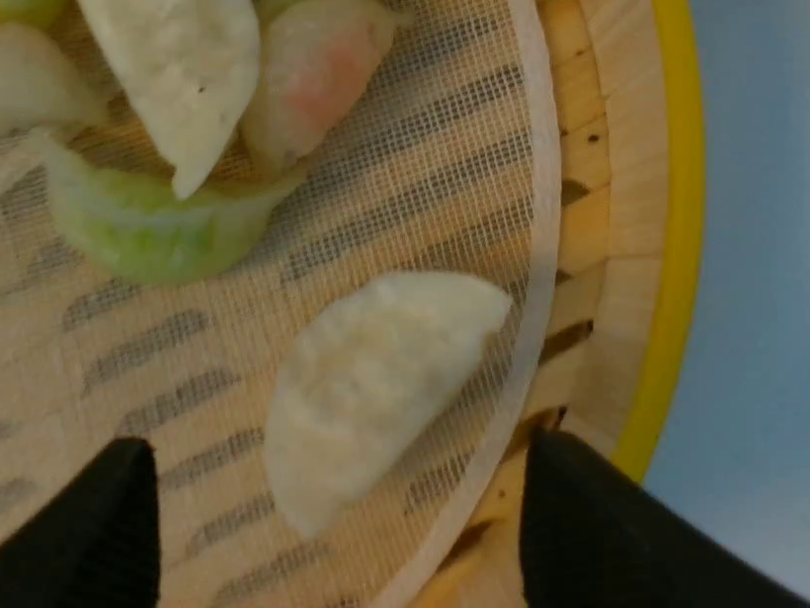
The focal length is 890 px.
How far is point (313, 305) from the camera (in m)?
0.20
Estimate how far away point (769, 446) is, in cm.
22.9
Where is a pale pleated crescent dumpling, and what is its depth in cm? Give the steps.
Position in the image: (366, 391)
Endpoints: (268, 482), (464, 274)
Size in the image = √((464 − 268)² + (482 − 274)²) = 286 px
Actual size ≈ 6.3 cm
Depth = focal length × actual size / size in the image = 890 × 6.3 / 286 = 19.6 cm
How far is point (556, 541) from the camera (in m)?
0.10
